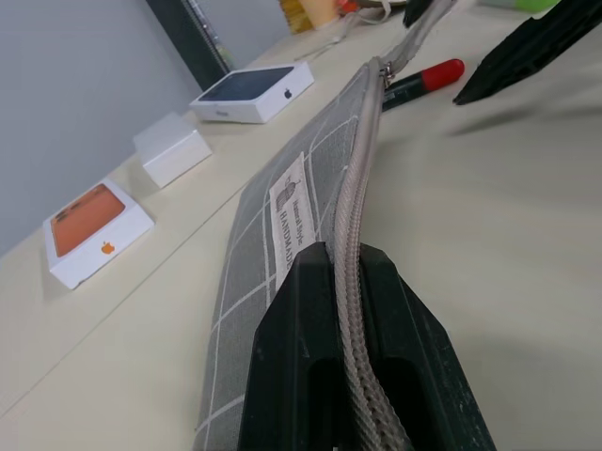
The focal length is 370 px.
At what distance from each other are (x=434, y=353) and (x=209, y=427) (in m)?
0.099

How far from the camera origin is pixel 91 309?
28.9 centimetres

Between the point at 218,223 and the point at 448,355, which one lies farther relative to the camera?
the point at 218,223

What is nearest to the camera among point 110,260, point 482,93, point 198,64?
point 482,93

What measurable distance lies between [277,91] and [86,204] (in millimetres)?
249

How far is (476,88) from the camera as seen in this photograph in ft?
0.677

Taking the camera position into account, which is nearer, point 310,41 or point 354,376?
point 354,376

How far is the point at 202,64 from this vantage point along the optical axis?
0.879 metres

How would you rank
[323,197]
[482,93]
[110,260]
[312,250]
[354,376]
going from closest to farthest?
1. [354,376]
2. [312,250]
3. [323,197]
4. [482,93]
5. [110,260]

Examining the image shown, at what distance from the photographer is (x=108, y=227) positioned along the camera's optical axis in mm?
330

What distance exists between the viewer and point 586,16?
16.2 centimetres

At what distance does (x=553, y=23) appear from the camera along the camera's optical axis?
0.169m

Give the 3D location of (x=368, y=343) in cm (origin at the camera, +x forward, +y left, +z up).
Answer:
(6.3, -1.1, -2.0)

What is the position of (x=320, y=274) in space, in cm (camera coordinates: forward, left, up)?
(7.2, -0.4, -0.9)

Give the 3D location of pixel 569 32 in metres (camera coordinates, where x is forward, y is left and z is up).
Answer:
(0.168, -0.123, 0.090)

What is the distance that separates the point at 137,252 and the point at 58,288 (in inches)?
3.58

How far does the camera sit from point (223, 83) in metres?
0.523

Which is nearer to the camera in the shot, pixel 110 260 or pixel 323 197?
pixel 323 197

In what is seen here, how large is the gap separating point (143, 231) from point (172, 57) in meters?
0.682

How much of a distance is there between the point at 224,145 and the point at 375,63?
31.9 centimetres

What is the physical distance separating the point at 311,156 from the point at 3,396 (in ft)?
0.908

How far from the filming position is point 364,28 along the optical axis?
0.541m

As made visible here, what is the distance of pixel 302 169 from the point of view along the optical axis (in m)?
0.151
